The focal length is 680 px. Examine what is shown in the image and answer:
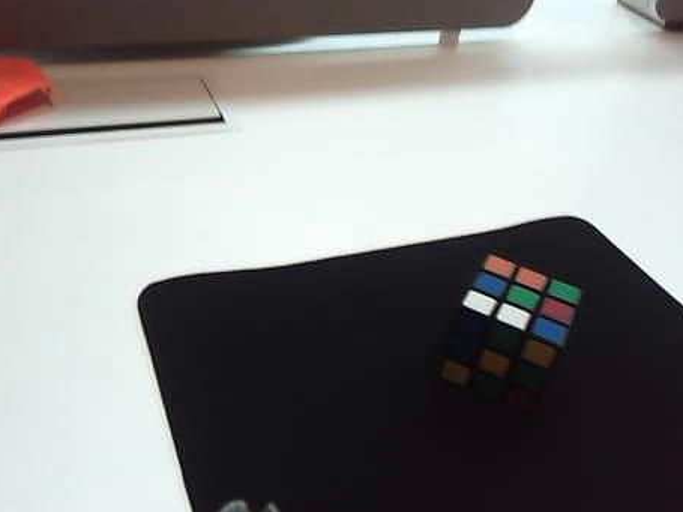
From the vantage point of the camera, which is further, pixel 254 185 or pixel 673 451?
pixel 254 185

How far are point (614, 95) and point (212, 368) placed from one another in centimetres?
60.1

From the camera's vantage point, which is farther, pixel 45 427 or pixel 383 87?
pixel 383 87

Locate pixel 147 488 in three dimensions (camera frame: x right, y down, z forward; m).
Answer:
(-0.095, 0.115, 0.333)

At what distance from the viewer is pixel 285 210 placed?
0.531 meters

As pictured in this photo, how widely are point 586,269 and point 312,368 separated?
0.236 metres

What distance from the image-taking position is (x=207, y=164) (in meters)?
0.570

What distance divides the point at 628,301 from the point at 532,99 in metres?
0.327

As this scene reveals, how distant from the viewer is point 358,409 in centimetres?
38.5

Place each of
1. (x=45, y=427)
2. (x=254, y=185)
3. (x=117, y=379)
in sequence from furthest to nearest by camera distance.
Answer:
(x=254, y=185)
(x=117, y=379)
(x=45, y=427)

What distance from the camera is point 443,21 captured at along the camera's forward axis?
31.63 inches

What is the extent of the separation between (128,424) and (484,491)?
0.190 m

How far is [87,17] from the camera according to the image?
25.59 inches

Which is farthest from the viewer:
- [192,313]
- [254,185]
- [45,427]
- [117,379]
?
[254,185]

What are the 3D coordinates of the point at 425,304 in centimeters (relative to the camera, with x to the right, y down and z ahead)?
(5.7, 3.3, 46.3)

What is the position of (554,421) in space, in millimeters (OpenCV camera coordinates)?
(122, 95, 397)

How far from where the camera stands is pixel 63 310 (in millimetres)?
419

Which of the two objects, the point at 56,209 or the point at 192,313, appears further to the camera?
the point at 56,209

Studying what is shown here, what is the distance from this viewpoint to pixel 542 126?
70.1 cm

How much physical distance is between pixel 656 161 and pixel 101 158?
0.514 m

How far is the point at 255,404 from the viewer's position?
0.379 m

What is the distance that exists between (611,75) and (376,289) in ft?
1.722

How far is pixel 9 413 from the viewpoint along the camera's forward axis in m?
0.356
